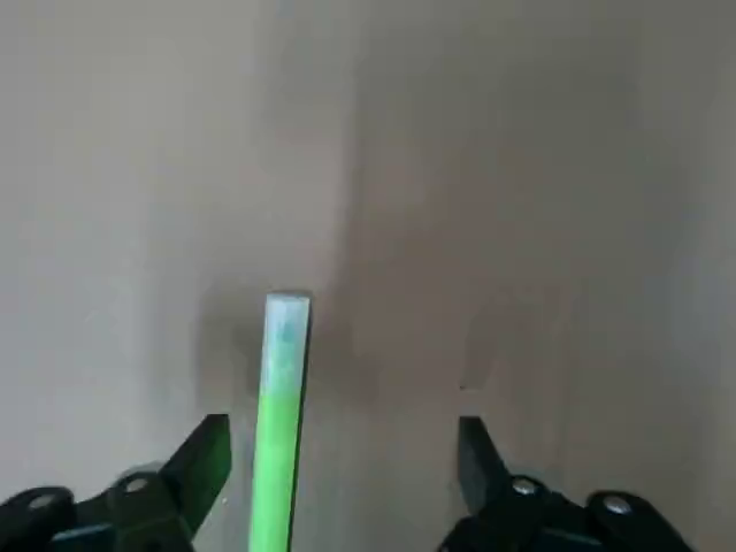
> Distance of the surface at (17, 263) from the lens? [centimetres]
I'd say 16.3 cm.
> Compute the depth of the green stick at (278, 420) in camera coordinates. [centimetres]
The green stick at (278, 420) sits about 15.6 cm away.
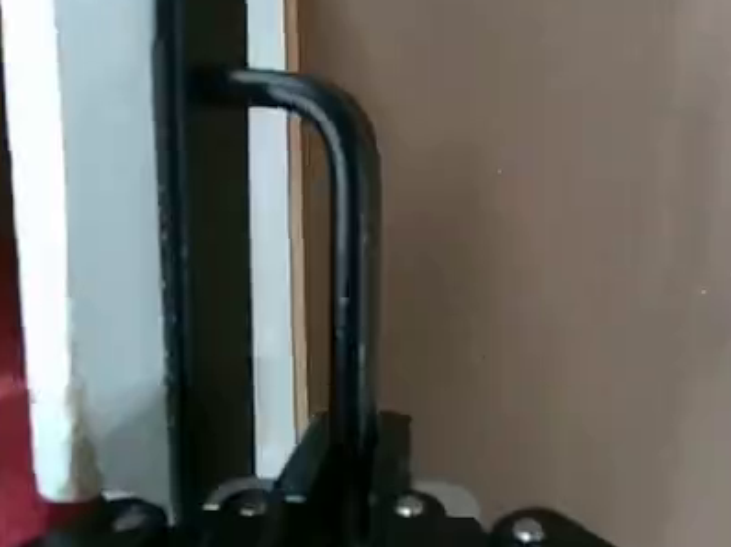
> Distance of the surface at (535, 369) from the lens? [centimetres]
I'd say 29.2 cm.
> Compute the depth of the surface at (186, 375) in camera coordinates. [centimetres]
The surface at (186, 375) sits about 13.9 cm away.
